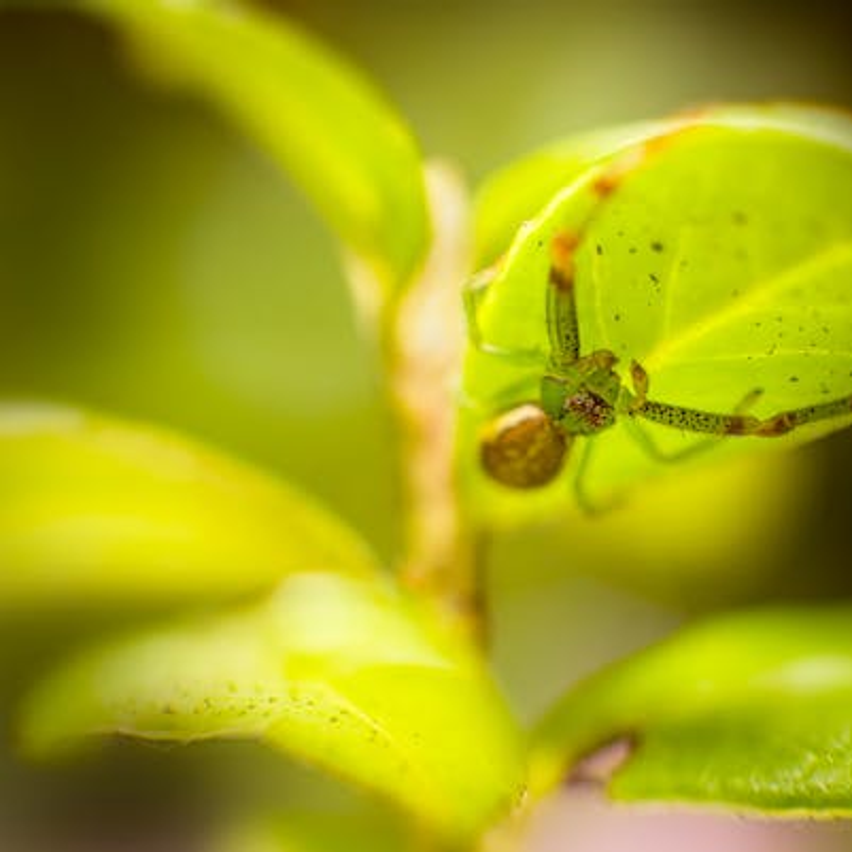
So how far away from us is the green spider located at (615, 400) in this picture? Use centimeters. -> About 9.4 centimeters.
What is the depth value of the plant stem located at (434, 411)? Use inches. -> About 4.0 inches.
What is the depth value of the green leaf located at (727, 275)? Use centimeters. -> About 8.6 centimeters.
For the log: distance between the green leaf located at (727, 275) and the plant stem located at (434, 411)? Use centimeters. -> About 2.0 centimeters.
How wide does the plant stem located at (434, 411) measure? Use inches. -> About 0.1 inches.
